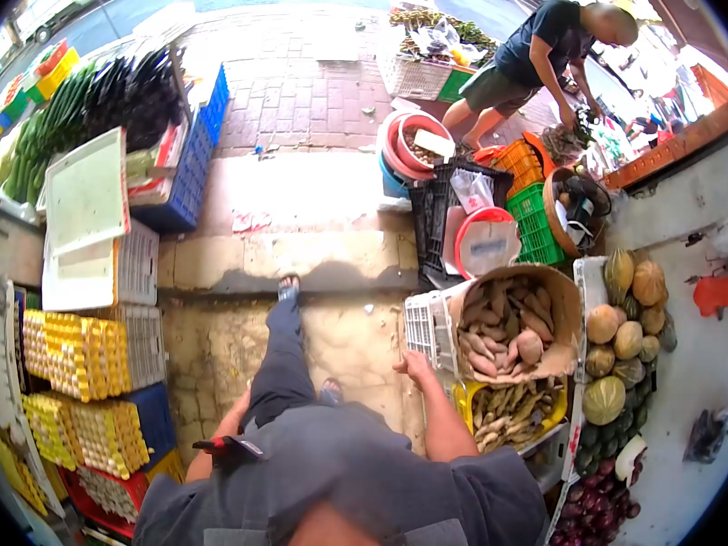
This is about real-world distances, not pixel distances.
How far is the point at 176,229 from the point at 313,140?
0.968m

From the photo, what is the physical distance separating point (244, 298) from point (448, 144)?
50.02 inches

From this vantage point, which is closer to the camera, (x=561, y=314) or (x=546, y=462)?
(x=561, y=314)

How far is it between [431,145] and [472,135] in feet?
2.112

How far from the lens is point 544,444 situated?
101.3 cm

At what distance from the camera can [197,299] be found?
4.025ft

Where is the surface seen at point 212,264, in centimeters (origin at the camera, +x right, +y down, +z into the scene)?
(-75.0, -3.5, 123.7)

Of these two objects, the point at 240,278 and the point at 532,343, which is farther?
the point at 240,278

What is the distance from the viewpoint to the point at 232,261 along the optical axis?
1.270 meters

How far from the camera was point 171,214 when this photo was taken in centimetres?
112.7

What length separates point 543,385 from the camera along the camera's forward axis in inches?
39.98

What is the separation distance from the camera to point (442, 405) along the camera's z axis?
0.529 meters

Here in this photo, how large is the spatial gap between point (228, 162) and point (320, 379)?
1.300 meters

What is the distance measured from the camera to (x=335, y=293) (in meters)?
1.380

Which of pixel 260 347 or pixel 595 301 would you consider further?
pixel 260 347

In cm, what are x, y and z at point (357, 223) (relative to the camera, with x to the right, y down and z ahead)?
(-3.5, -25.6, 142.1)

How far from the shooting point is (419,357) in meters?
0.688

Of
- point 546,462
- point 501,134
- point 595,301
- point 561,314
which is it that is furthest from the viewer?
point 501,134

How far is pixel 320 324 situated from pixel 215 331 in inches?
21.30

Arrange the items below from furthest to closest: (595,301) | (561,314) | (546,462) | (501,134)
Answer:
(501,134)
(546,462)
(561,314)
(595,301)

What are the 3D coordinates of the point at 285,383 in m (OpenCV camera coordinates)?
(-0.191, 0.274, 0.629)

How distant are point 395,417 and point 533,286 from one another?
0.952 metres

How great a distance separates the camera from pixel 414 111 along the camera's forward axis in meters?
1.194
